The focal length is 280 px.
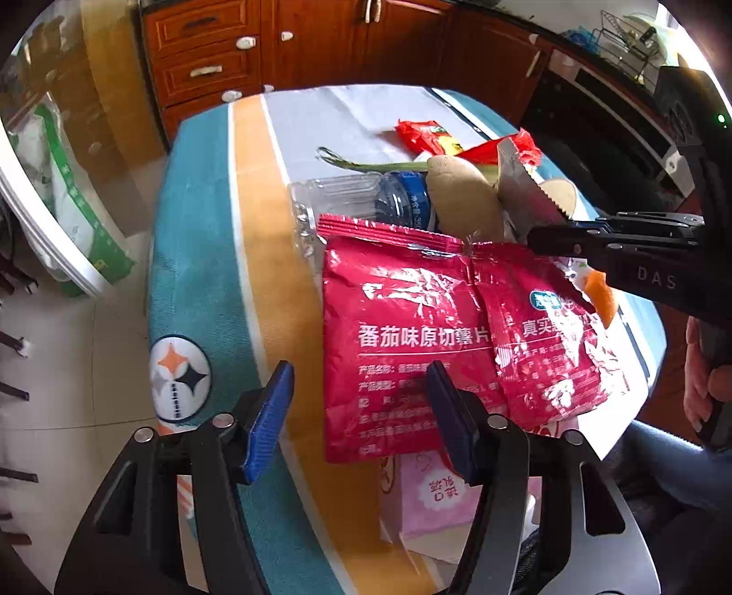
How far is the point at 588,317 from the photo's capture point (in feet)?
0.429

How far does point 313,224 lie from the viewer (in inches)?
5.88

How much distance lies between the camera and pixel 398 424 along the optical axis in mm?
105

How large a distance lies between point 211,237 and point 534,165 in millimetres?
315

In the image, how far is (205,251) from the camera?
20.1cm

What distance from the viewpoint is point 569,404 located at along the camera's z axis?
10.7 centimetres

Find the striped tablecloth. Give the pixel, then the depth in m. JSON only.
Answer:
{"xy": [256, 192], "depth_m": 0.239}

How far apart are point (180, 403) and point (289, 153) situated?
0.265 m

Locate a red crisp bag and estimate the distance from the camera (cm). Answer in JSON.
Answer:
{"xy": [412, 330], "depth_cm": 11.8}

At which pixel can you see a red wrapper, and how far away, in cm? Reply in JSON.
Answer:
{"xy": [426, 133], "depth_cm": 30.3}

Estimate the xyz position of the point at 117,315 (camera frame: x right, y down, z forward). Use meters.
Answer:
(-0.746, 0.057, 0.638)

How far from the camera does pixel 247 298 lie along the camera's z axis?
187 millimetres

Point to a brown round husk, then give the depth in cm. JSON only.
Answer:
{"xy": [462, 202], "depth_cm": 16.2}

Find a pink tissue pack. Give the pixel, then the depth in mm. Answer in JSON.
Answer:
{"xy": [435, 499], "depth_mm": 99}

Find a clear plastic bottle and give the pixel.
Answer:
(357, 202)

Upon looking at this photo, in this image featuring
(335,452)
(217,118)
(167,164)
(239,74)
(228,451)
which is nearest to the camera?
(228,451)

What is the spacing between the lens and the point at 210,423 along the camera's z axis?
70 millimetres

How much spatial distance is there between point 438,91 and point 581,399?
23.58 inches

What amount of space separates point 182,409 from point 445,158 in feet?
0.801

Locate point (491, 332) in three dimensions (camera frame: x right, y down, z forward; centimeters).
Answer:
(6.4, 1.7, 12.4)

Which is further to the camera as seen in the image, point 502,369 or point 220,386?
point 220,386

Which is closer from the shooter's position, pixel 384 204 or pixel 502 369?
pixel 502 369

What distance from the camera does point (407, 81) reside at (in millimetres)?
999
